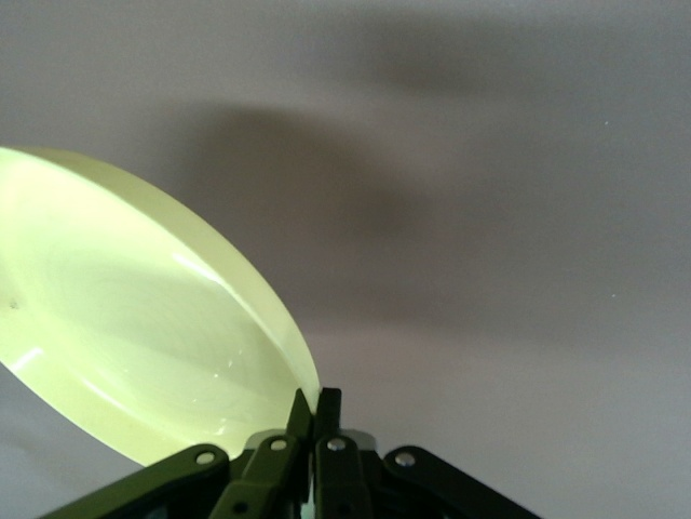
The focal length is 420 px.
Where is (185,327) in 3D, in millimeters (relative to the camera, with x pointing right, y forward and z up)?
(-67, 170, -27)

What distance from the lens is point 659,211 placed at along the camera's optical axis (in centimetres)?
27.9

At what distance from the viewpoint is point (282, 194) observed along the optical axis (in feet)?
1.010

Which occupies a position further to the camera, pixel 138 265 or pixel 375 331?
pixel 375 331

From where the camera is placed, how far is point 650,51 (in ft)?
0.762

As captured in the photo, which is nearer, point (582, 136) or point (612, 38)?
point (612, 38)

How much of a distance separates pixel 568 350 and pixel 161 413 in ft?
1.029

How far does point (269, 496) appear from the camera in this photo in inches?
3.51

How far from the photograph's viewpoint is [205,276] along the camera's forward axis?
0.150 m

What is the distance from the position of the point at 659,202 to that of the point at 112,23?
0.373 meters

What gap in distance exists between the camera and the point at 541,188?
0.921 ft

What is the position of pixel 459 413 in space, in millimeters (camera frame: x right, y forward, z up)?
(109, 408, -149)

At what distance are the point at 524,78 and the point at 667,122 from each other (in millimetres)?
92

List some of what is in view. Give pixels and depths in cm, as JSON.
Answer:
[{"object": "yellow plate", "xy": [130, 324], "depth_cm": 18.0}]

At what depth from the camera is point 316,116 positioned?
0.902 ft

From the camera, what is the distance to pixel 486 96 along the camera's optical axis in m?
0.255

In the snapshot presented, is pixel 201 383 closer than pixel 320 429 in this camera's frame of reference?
No

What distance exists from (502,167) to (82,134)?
0.300m
